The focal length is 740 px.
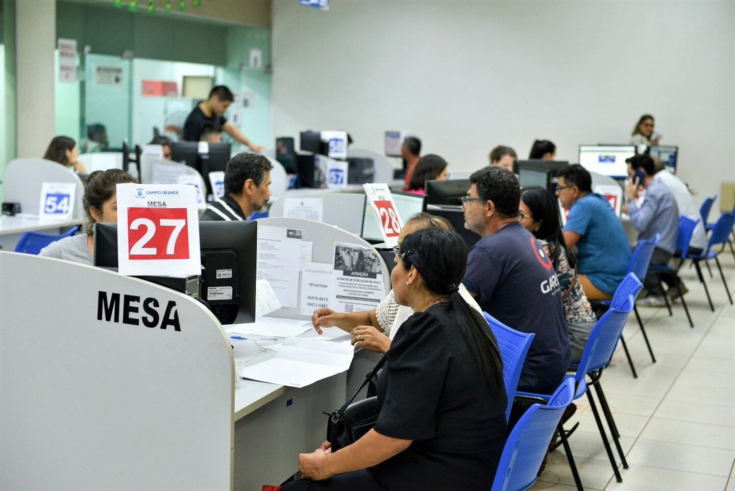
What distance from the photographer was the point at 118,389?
1.82m

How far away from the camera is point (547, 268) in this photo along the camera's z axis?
2.71 meters

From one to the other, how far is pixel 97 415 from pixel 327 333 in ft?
3.21

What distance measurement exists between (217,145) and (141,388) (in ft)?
14.7

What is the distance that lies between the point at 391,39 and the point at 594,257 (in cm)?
686

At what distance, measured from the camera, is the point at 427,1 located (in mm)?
10141

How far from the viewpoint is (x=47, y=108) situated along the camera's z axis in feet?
23.0

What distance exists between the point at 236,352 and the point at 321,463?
0.62m

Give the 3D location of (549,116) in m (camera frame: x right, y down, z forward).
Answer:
(2.34, -1.65, 9.52)

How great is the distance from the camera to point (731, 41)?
28.6 feet

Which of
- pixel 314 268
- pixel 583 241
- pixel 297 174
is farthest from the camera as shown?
pixel 297 174

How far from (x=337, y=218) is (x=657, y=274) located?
2.97 metres

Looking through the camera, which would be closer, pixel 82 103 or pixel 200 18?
pixel 82 103

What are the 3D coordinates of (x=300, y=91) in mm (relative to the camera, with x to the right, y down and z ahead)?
(-991, -2297, 11039)

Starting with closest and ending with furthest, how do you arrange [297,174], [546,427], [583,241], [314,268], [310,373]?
[546,427] → [310,373] → [314,268] → [583,241] → [297,174]

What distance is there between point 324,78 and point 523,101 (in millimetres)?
2979

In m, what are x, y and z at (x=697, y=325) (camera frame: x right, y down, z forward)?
(2.50, 0.60, 5.62)

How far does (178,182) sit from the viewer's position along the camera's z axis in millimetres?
5754

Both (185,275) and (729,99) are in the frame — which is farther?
(729,99)

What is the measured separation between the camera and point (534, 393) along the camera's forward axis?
105 inches

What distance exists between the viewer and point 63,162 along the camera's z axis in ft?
18.4

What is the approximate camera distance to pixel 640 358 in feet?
15.7

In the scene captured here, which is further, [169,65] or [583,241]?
[169,65]
